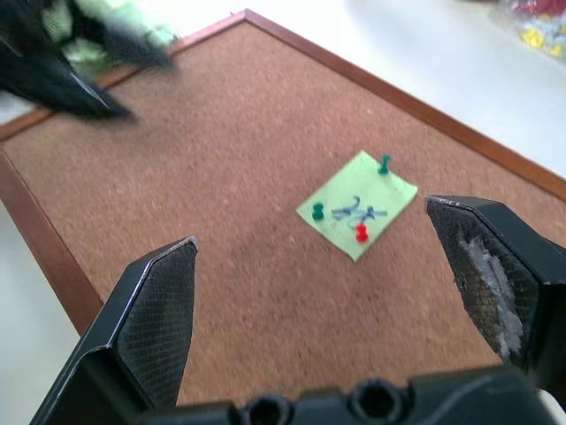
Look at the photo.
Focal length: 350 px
Report the point-to-point distance between the green note seen at (x=356, y=203) and point (x=196, y=150).
[A] 12.6cm
[B] 8.5cm
-> A
Tell me the distance from the viewpoint to the green note seen at (x=356, y=203).
[A] 24.1cm
[B] 15.7cm
-> A
I'd like the distance from the camera to point (x=144, y=135).
[A] 27.5cm
[B] 16.2cm
-> A
Is it the case that point (x=149, y=379) is closer to the camera than point (x=307, y=168)?
[A] Yes
[B] No
-> A
Give me the range from the camera to point (x=196, y=150).
[A] 45.7cm
[B] 78.1cm
[C] 15.6cm
[D] 26.7cm
-> D
Estimate the distance that separates point (x=149, y=379) and point (x=520, y=36).
[A] 44.1cm
[B] 71.4cm
[C] 115.7cm
-> A
Which is farther away in this picture, point (x=520, y=36) or point (x=396, y=174)?
[A] point (x=396, y=174)
[B] point (x=520, y=36)
-> B
